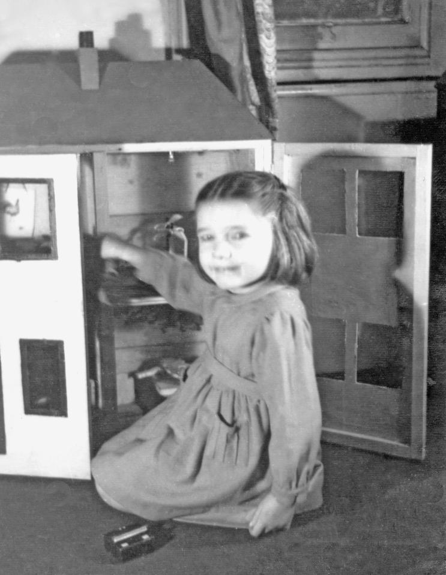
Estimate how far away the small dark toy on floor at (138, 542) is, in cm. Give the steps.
Opposite edges: (105, 550), (171, 528)
Actual size ≈ 13.3 cm
Apparent size = √((171 − 105)² + (550 − 528)²) = 70 px
Focal length ≈ 670 px
Distance = focal length × actual size ÷ apparent size = 670 × 13.3 ÷ 70 = 127.3 cm
